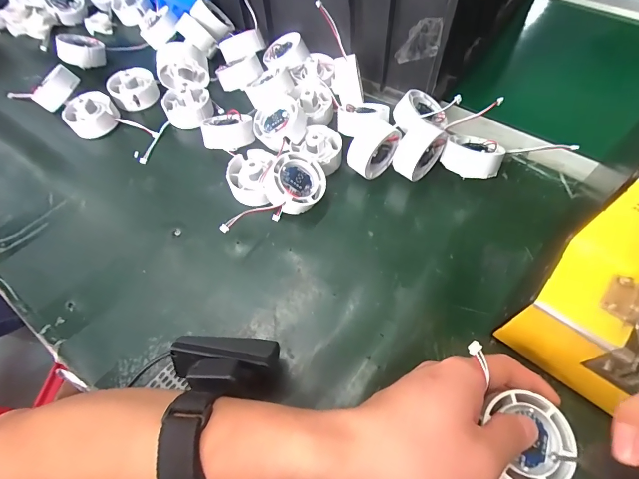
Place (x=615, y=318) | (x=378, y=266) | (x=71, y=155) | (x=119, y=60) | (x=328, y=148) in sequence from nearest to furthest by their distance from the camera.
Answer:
(x=615, y=318), (x=378, y=266), (x=328, y=148), (x=71, y=155), (x=119, y=60)

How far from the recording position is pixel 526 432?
0.210m

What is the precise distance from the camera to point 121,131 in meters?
0.431

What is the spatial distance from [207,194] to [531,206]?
1.049ft

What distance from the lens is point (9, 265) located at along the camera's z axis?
0.348 meters

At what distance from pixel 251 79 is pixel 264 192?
16.9 centimetres

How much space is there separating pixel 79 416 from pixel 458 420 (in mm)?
216

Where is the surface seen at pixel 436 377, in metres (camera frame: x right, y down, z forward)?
(0.067, 0.079, 0.206)

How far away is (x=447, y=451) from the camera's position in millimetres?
176

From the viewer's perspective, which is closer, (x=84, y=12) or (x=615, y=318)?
(x=615, y=318)

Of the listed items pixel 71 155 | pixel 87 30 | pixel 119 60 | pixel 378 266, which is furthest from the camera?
pixel 87 30

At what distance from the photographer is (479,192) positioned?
35.4 centimetres

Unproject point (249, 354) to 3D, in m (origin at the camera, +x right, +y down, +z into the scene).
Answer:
(-0.048, 0.078, 0.244)

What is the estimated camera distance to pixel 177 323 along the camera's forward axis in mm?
306

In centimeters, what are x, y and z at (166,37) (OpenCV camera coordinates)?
(-21.3, -28.1, 50.1)

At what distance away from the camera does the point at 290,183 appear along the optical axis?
33.4cm

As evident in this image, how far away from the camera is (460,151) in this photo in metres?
0.341

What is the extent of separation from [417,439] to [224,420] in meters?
0.103

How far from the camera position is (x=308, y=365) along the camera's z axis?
10.97 inches

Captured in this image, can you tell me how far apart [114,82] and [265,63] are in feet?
0.615

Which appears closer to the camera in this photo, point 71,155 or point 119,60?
point 71,155

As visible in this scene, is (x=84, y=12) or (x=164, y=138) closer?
(x=164, y=138)

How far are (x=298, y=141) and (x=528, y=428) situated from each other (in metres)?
0.309
